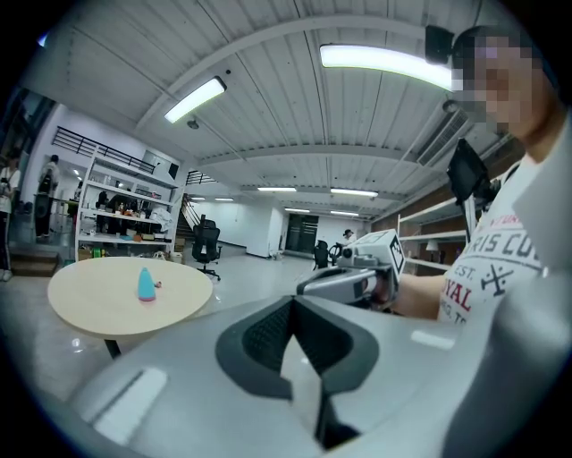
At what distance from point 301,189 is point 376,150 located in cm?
269.3

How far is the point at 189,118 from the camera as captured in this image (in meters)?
1.632

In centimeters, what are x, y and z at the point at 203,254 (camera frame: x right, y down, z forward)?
(-165.1, 47.7, 230.6)

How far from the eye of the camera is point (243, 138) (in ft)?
7.476

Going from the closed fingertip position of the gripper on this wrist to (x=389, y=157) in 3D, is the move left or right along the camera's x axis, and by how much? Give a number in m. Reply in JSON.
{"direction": "right", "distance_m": 1.714}

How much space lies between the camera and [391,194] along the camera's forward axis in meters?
3.593

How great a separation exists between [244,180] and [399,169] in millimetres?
4532

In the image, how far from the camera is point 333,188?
3.331 m

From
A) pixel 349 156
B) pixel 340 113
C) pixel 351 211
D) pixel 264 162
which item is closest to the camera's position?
pixel 340 113

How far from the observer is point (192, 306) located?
510 mm

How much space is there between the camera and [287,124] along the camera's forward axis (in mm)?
1869

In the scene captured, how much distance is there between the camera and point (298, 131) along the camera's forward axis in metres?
2.011

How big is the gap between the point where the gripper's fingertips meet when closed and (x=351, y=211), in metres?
5.484

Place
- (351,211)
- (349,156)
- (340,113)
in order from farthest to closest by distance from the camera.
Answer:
(351,211) > (349,156) > (340,113)

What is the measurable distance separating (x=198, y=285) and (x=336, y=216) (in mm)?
5240

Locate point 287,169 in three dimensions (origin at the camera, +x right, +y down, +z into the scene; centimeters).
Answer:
(-6.4, -160.4, 342.7)

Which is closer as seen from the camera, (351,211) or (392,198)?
(392,198)

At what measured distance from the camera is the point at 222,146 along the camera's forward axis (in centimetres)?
255.2

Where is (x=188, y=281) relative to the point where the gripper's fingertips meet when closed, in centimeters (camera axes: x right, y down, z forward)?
(-67.7, 28.8, 62.6)

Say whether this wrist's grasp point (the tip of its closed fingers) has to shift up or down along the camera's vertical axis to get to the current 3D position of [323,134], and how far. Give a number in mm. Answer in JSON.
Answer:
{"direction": "up", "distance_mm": 1667}

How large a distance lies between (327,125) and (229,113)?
1.559 meters

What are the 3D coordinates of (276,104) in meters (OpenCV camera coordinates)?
(-0.183, -1.744, 1.474)

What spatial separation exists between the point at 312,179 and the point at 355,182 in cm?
122.5

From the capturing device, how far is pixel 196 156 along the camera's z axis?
297.9cm

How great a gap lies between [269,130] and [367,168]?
2.266 meters

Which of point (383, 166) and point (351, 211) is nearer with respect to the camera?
point (383, 166)

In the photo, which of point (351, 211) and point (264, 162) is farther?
point (351, 211)
